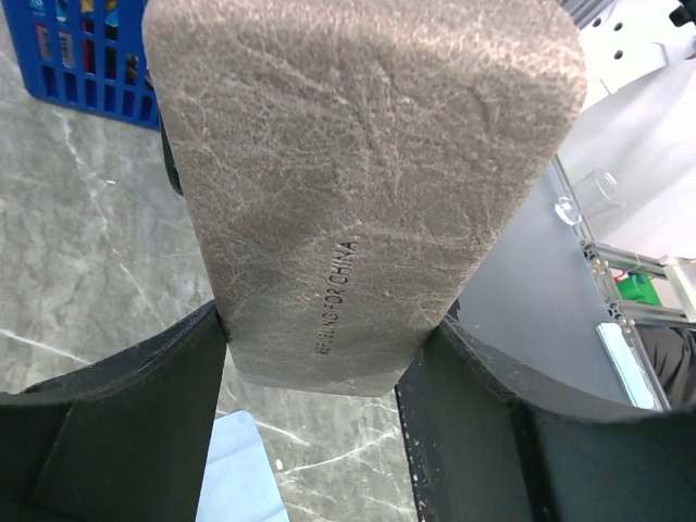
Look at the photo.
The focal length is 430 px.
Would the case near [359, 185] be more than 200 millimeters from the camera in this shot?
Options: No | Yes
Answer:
No
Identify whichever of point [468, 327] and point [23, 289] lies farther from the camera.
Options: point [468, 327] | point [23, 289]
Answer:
point [468, 327]
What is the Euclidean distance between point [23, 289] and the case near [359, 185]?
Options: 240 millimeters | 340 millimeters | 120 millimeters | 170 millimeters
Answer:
340 millimeters
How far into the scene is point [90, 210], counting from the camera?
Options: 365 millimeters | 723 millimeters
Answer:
365 millimeters
